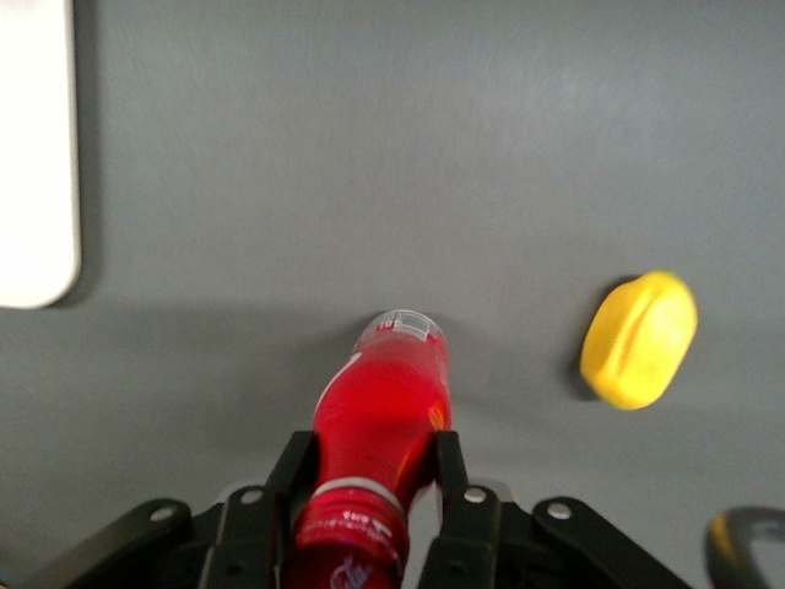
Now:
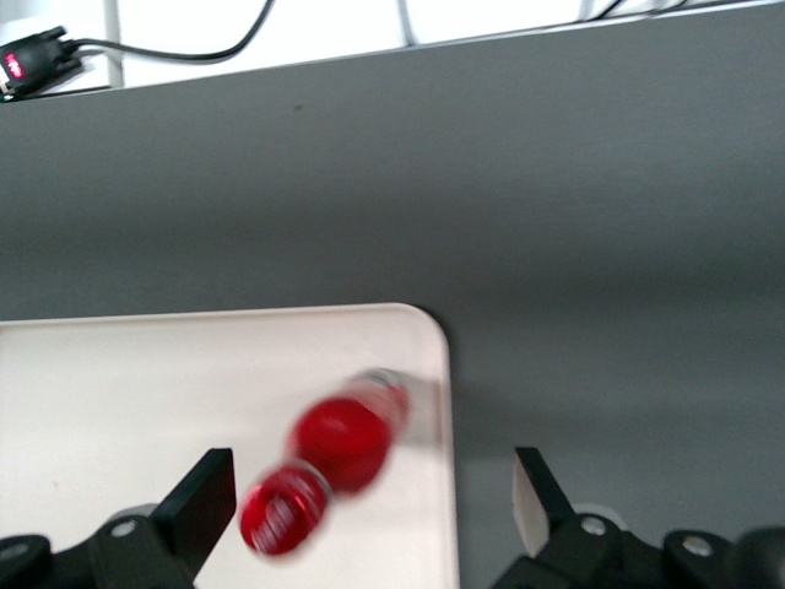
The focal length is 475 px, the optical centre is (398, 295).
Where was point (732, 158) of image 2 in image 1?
out of view
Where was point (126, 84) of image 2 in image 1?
out of view
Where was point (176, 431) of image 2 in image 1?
out of view
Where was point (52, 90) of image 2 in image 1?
out of view
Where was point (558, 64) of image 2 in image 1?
out of view
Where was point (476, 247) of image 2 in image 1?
out of view
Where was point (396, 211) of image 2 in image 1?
out of view
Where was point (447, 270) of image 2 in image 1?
out of view
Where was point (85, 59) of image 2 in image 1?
out of view
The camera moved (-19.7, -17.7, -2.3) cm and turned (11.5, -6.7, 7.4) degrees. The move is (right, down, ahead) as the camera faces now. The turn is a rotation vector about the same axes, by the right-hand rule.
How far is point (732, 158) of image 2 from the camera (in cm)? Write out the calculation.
Same point in image 1: out of view, so can't triangulate
Depth: about 32.1 cm
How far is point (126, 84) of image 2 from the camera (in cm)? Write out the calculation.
Same point in image 1: out of view, so can't triangulate
Depth: about 37.5 cm
